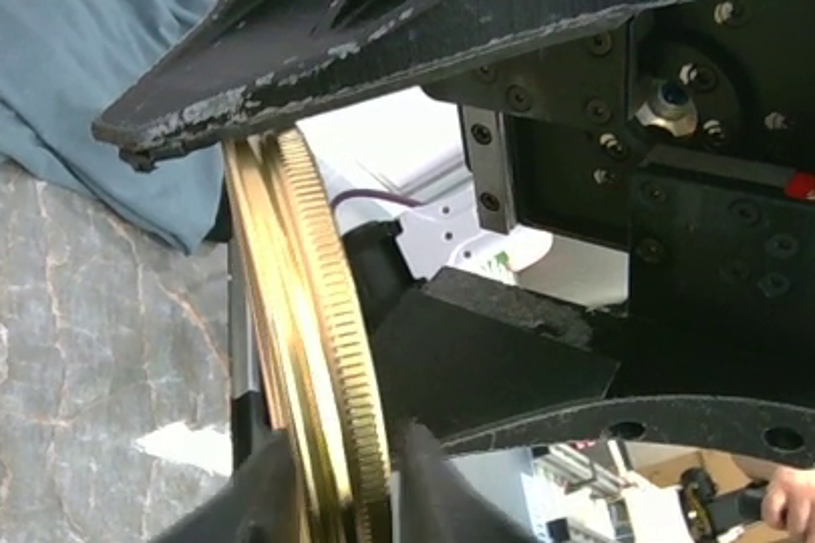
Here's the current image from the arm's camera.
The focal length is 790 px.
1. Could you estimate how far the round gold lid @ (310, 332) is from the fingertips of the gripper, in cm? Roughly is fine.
5
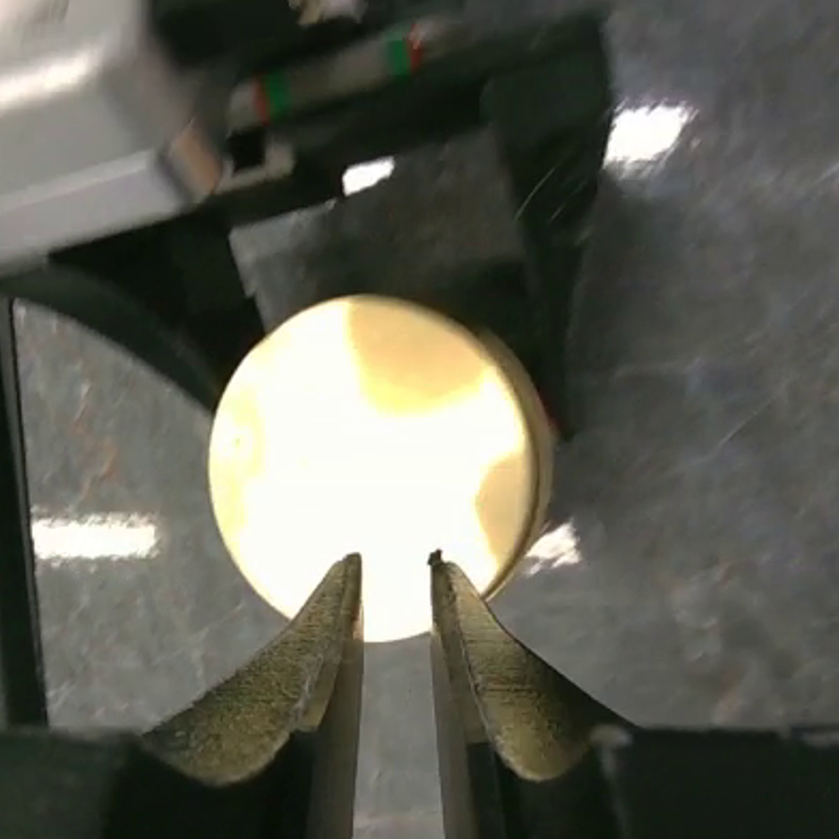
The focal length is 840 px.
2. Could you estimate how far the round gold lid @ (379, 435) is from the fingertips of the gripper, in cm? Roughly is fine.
5
